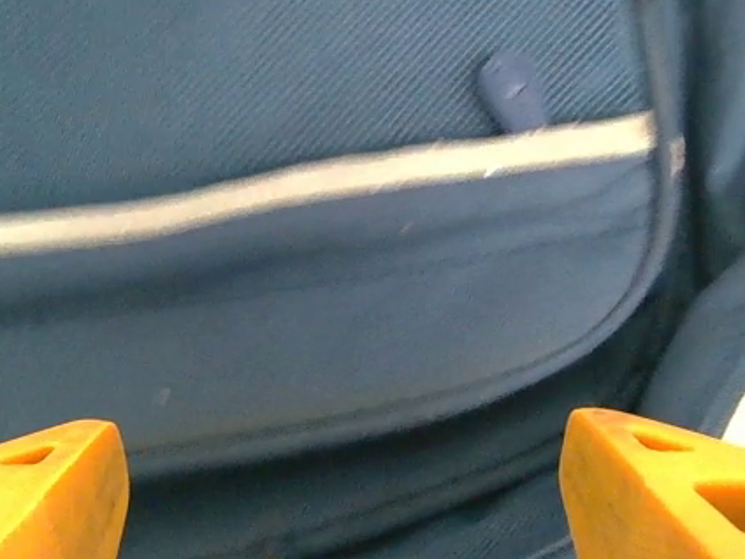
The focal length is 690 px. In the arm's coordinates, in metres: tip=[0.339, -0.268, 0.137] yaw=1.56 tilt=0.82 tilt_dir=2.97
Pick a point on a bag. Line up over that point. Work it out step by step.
Bag: pixel (325, 139)
Spot straight below the gripper: (297, 445)
Error right in the picture ≈ 0.004 m
Error up in the picture ≈ 0.067 m
Picture right, in the arm's axes = (cos(yaw), sin(yaw)) = (cos(1.56), sin(1.56)) = (0.011, 1.000)
Picture up, in the arm's axes = (-sin(yaw), cos(yaw)) = (-1.000, 0.011)
Move = error right · picture right + error up · picture up = 0.004 · (0.011, 1.000) + 0.067 · (-1.000, 0.011) = (-0.067, 0.005) m
Target = tip + move = (0.339, -0.268) + (-0.067, 0.005) = (0.272, -0.263) m
Length of the move = √((-0.067)² + 0.005²) = 0.067 m
Lined up before the move (within 0.02 m)? 0.067 ≥ 0.02, so no
